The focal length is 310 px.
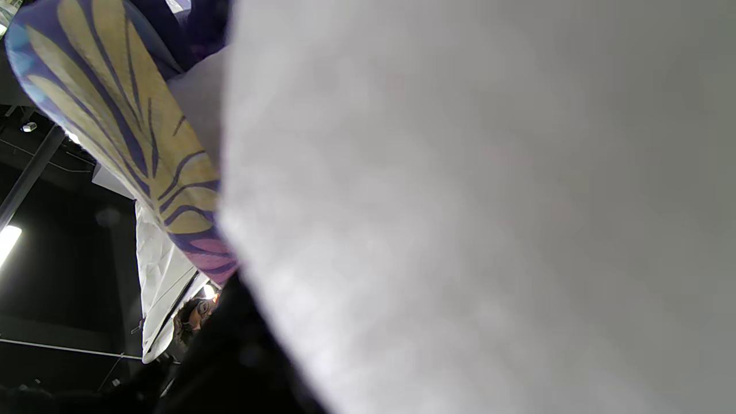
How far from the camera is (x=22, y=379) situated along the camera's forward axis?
248.7 cm

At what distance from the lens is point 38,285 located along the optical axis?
9.535 ft

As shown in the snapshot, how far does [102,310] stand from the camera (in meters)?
3.06

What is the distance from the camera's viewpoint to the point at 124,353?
2.82 meters

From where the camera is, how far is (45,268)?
3.09m

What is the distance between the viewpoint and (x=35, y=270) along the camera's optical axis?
301.7 centimetres

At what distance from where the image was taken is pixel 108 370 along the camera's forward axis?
2.82 meters

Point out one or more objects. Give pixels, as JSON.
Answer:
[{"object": "glove", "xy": [230, 357]}, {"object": "pillow", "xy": [460, 200]}, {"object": "pillowcase", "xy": [115, 104]}]

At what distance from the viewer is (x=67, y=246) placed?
11.288 feet

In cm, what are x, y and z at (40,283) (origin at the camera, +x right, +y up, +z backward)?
(-305.3, -61.0, -294.0)
